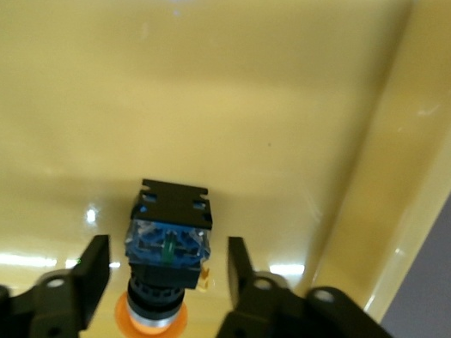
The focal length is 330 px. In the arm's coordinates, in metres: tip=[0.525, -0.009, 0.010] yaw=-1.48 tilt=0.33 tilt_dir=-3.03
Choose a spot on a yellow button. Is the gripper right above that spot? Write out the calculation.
Yellow button: at (167, 256)
Where the gripper would land: (170, 254)
Gap right in the picture ≈ -0.001 m
Gap up in the picture ≈ 0.012 m
Picture right, in the arm's axes = (cos(yaw), sin(yaw)) = (cos(-1.48), sin(-1.48)) = (0.091, -0.996)
Picture up, in the arm's axes = (-sin(yaw), cos(yaw)) = (0.996, 0.091)
Move = gap right × picture right + gap up × picture up = -0.001 × (0.091, -0.996) + 0.012 × (0.996, 0.091) = (0.012, 0.002) m
New position = tip + move = (0.525, -0.009) + (0.012, 0.002) = (0.537, -0.007) m
Length of the move = √(0.012² + 0.002²) = 0.012 m
Lined up (within 0.02 m)? 0.012 < 0.02, so yes
